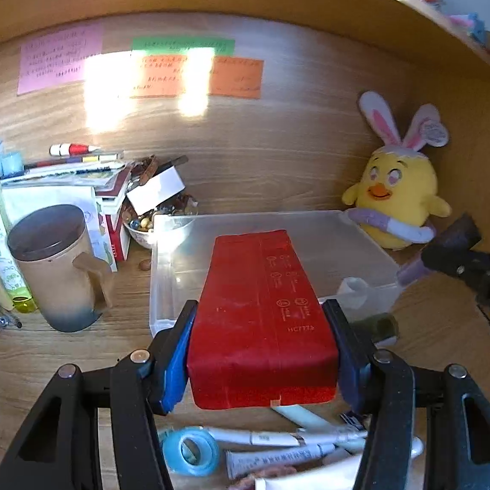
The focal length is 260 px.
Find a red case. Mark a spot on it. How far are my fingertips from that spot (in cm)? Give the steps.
Where the fingertips would meet: at (262, 307), depth ≈ 13.1 cm
Red case: at (261, 343), depth ≈ 8.8 cm
Ahead = object depth − fingertip depth = 8.8 − 13.1 = -4.3 cm
Right of the fingertips ≈ 0.0 cm
Down from the fingertips ≈ 0.2 cm
Total distance = √(ahead² + right² + down²) = √((-4.3)² + 0.0² + 0.2²) = 4.3 cm
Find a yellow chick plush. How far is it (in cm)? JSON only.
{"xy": [394, 197], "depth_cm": 37.0}
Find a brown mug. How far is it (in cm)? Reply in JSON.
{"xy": [69, 282], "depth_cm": 19.0}
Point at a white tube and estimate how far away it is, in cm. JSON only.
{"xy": [240, 463], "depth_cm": 14.2}
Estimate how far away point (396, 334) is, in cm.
23.4
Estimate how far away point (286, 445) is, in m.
0.15
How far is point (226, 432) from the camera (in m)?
0.16
